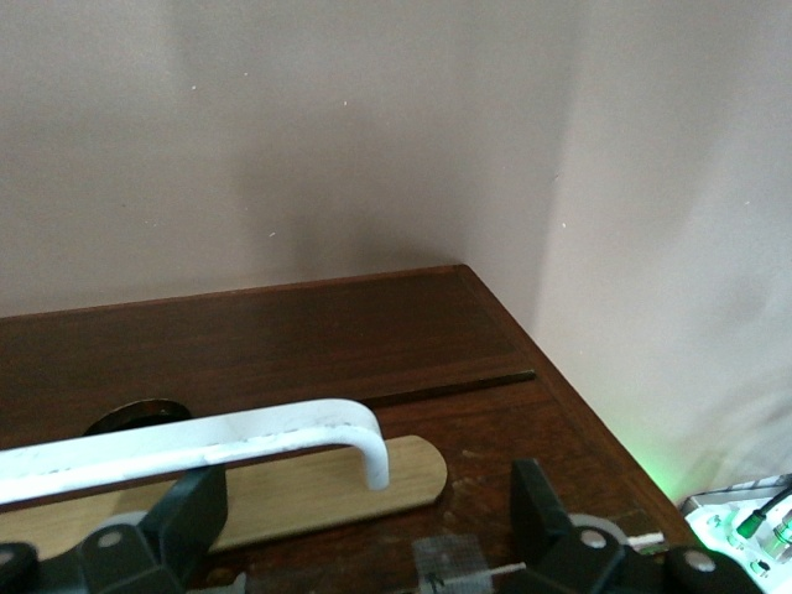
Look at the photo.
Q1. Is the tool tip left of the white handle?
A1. No

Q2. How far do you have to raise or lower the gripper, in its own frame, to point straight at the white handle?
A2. Up 2.4 cm

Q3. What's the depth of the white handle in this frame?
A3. ~12.2 cm

